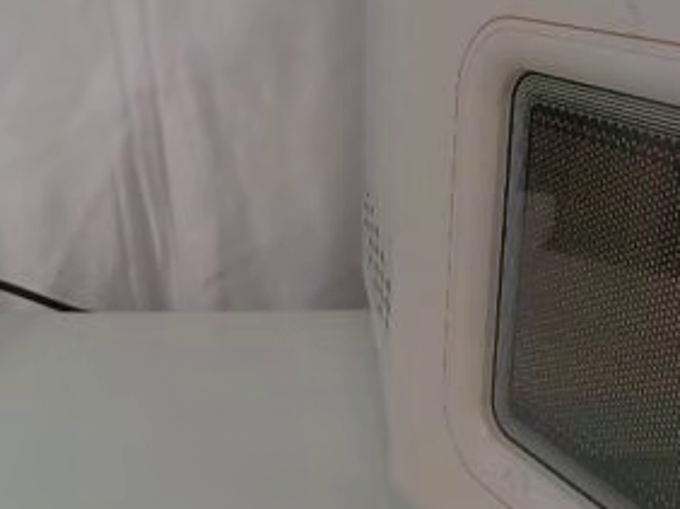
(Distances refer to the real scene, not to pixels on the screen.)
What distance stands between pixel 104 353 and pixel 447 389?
0.970ft

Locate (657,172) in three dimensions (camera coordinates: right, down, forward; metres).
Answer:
(0.080, -0.021, 0.236)

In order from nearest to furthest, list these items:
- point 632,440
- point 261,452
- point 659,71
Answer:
point 659,71 → point 632,440 → point 261,452

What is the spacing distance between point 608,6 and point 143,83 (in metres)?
0.464

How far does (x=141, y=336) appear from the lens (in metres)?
0.595

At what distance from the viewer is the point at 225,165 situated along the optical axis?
26.58 inches

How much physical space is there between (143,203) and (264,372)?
0.643 ft

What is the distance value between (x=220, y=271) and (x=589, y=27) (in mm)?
481

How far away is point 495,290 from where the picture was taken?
308 mm

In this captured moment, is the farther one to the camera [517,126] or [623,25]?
[517,126]

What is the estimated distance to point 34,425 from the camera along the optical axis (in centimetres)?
48.8

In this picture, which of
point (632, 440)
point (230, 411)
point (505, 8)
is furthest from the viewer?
point (230, 411)

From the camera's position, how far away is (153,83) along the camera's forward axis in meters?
0.657

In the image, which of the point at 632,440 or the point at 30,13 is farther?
the point at 30,13

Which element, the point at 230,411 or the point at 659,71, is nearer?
the point at 659,71

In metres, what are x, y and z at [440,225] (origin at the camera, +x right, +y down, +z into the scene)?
(0.034, -0.010, 0.326)

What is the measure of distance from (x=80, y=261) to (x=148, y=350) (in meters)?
0.151

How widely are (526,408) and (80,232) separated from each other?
46.0 centimetres

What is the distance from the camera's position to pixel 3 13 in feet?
2.110

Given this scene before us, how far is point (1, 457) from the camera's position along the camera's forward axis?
457mm

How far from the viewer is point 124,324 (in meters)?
0.612

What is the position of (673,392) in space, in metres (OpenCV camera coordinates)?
(0.086, 0.035, 0.238)

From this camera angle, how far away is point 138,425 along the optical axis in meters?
0.486
